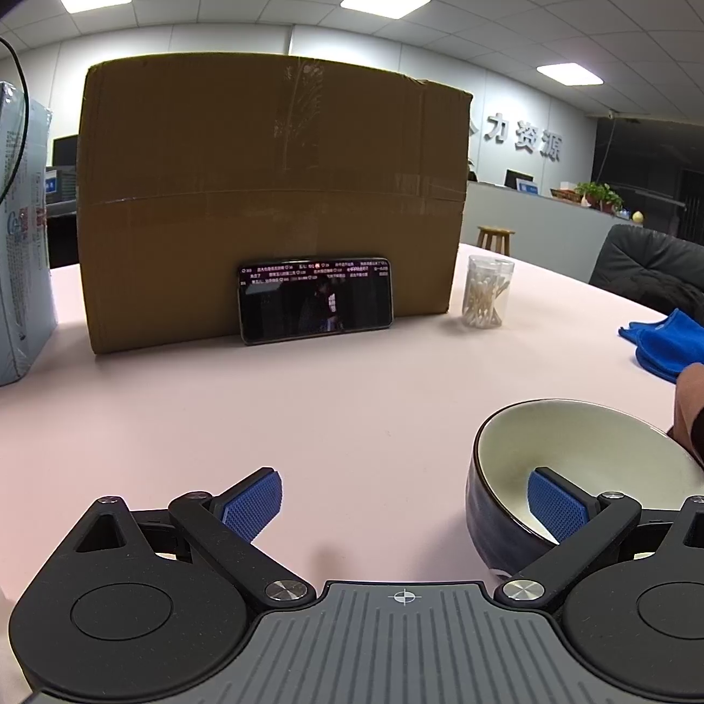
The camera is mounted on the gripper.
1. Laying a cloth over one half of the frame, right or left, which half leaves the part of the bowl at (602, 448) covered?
right
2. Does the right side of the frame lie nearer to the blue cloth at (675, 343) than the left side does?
yes
